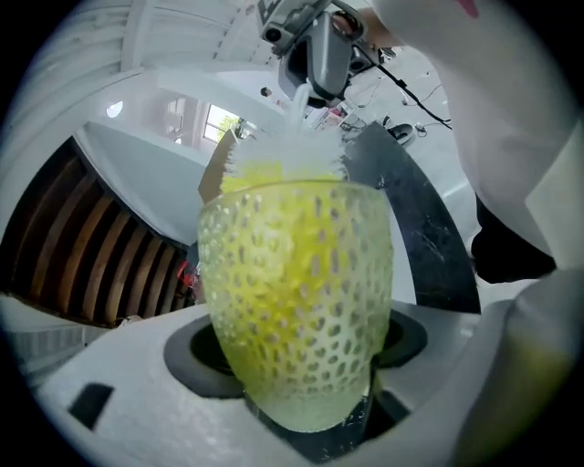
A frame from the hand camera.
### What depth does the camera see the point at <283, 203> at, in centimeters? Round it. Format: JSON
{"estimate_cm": 4}

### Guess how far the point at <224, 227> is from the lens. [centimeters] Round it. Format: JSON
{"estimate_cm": 5}

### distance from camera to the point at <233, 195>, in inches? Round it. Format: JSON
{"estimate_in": 2}

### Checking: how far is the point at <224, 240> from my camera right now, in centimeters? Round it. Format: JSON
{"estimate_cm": 5}

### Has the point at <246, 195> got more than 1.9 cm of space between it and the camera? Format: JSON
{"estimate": true}

